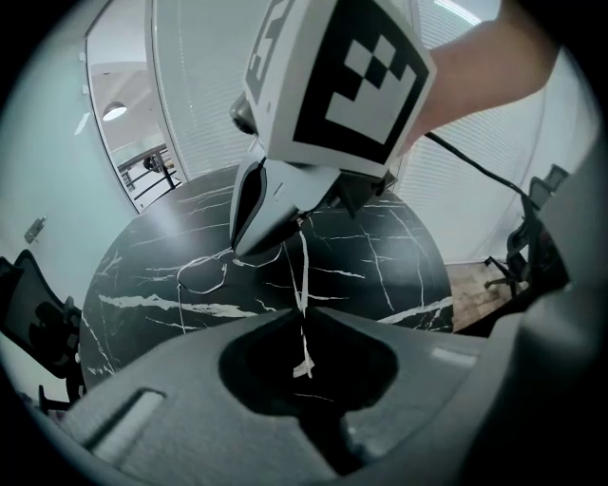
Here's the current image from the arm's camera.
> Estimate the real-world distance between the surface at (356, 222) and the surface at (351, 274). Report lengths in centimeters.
10.6
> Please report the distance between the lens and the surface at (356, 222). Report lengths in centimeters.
23.8
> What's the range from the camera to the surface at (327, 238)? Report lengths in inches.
8.4
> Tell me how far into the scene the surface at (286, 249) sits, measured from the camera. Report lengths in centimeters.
20.2
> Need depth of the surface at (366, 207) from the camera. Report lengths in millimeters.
270
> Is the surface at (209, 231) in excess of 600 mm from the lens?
No.
